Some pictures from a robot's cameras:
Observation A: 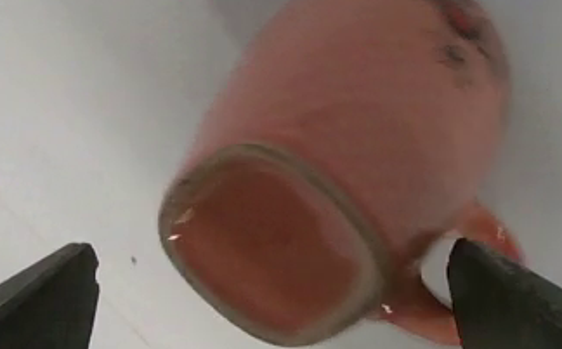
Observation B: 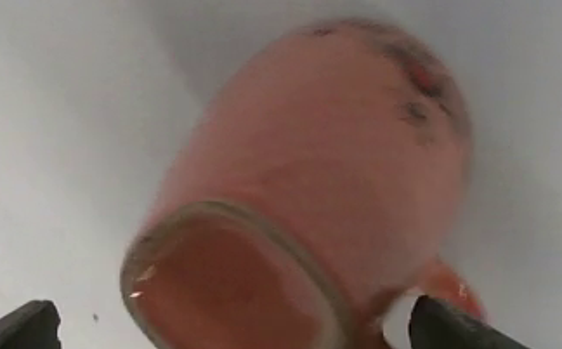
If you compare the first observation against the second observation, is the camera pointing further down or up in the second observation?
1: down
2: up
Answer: 2
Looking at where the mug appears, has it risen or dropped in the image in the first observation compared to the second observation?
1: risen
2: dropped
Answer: 1
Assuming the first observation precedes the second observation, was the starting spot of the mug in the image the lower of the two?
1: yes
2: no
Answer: 2
